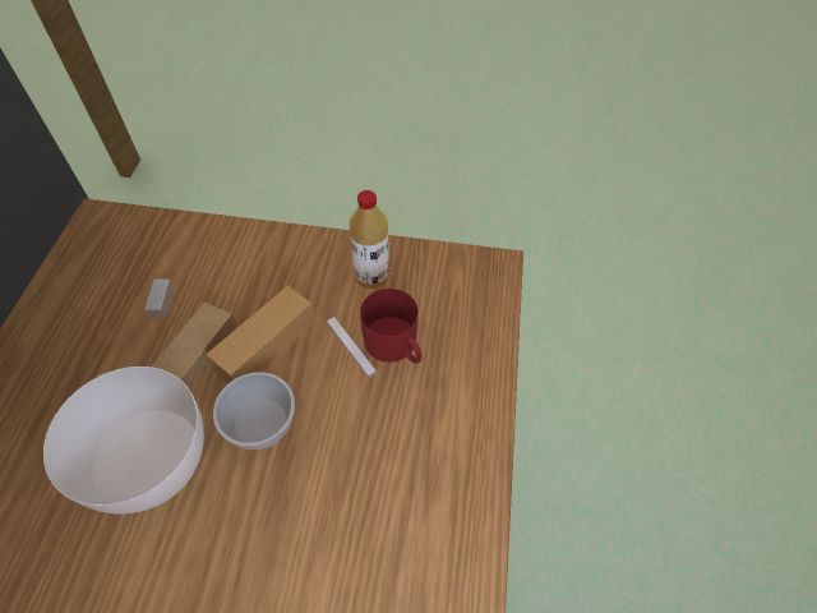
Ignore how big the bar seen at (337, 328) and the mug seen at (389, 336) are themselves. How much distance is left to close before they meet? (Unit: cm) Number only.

1.1

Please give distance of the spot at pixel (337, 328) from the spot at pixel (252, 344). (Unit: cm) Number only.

14.9

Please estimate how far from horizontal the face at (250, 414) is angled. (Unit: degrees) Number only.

0

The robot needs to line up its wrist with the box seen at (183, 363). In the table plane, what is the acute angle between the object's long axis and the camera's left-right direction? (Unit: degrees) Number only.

65

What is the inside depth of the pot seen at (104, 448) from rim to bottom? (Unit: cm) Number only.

9.8

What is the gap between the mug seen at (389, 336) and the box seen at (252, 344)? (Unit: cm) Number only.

8.9

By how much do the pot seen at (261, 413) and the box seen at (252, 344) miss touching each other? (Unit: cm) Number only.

1.0

